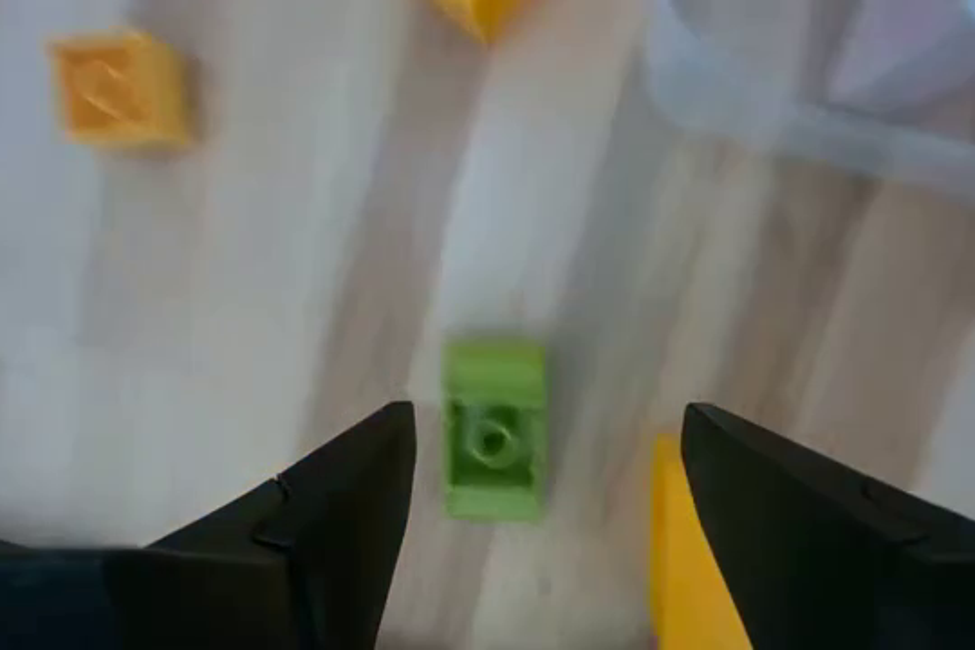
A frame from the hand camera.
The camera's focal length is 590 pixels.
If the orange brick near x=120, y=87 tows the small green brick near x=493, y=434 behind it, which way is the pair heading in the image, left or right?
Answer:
Left.
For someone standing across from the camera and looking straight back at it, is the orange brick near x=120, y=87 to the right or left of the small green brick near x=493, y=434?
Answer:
Right.
